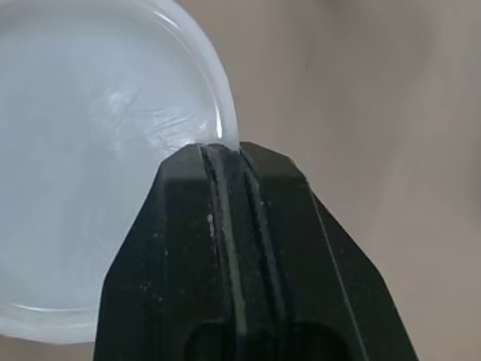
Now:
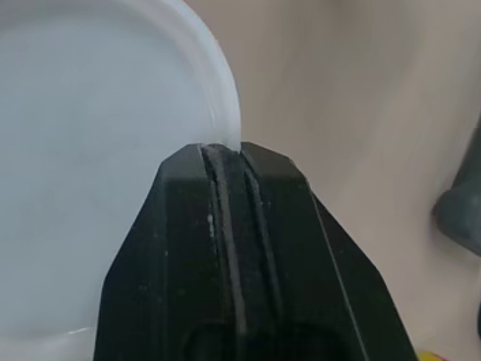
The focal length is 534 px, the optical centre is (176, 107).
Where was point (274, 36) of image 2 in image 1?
[282, 50]
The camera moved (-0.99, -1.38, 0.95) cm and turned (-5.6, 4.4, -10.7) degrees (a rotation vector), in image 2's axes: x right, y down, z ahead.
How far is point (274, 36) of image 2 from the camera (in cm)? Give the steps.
Same point in image 1: (282, 50)
Lens distortion: small
With the camera's turn undone = (282, 50) rotated by (5.6, -4.4, 10.7) degrees = (255, 15)
Parallax in y = 15 - 36 = -21 px
Pixels from centre = 15 - 107 = -92 px
Depth = (focal length · move down - pixels from centre · move ahead) / parallax = (534 · (-1.38) - (-92) · 0.95) / (-21) = (-736.92 - (-87.4)) / (-21) = -649.52 / (-21) = 30.9 cm
